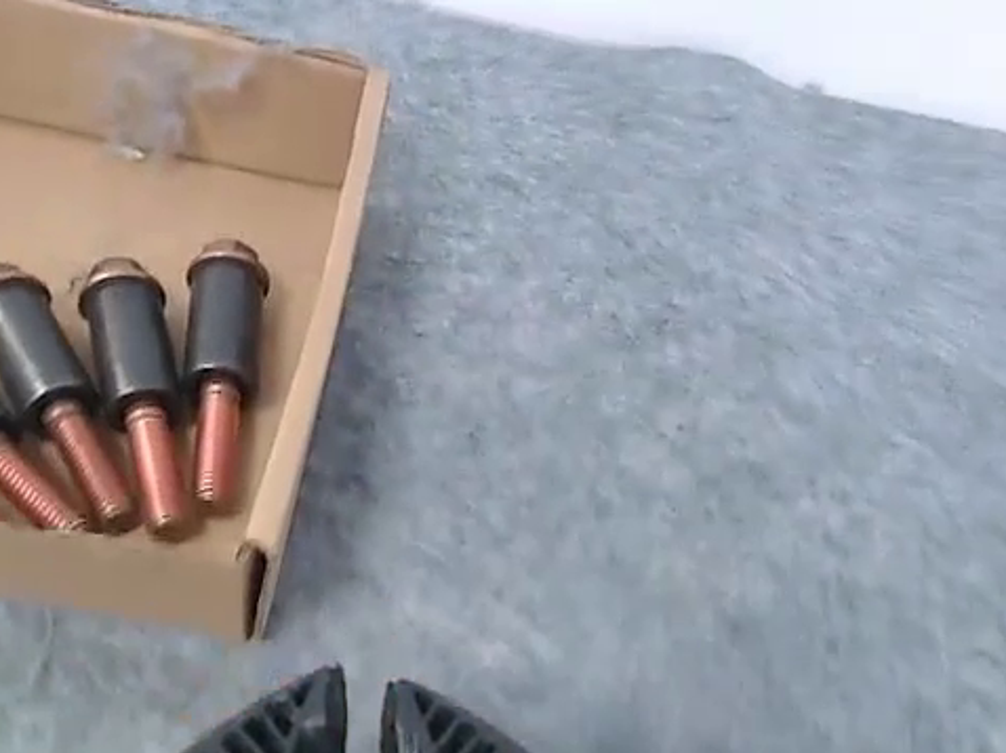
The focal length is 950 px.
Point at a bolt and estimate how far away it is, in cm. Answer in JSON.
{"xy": [5, 303], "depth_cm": 22.0}
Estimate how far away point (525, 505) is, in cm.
22.2
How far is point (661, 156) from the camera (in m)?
0.30
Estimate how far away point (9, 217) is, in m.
0.26
